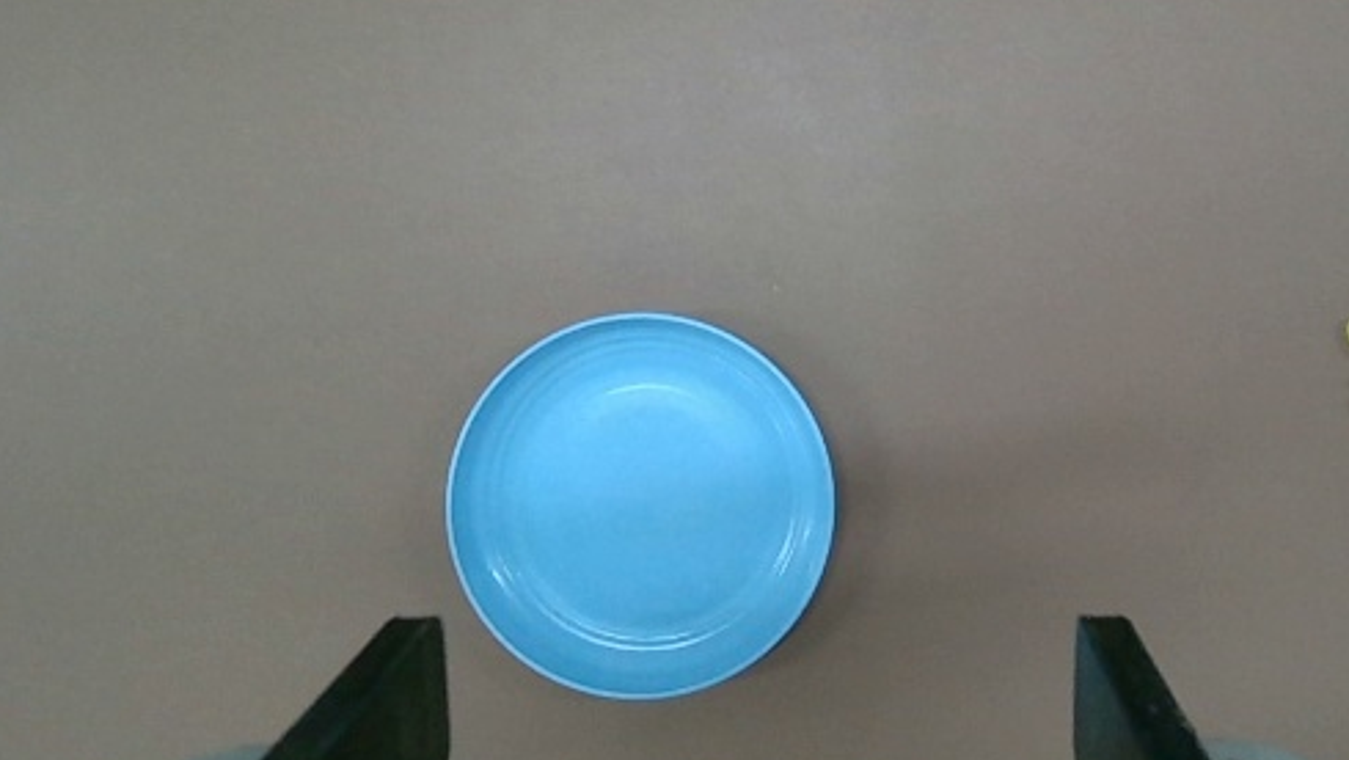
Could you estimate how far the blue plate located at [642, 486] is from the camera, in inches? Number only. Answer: 22.2
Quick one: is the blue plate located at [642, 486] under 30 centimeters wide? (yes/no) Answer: yes
